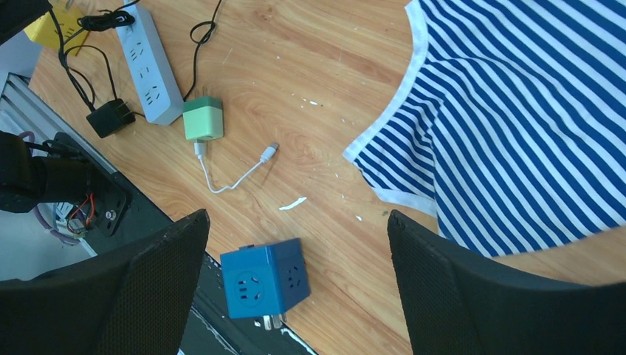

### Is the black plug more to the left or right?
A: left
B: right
A

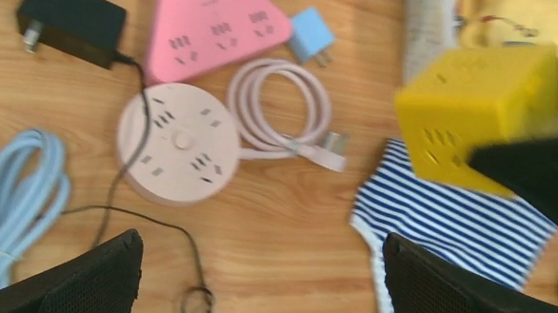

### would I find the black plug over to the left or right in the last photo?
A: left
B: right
A

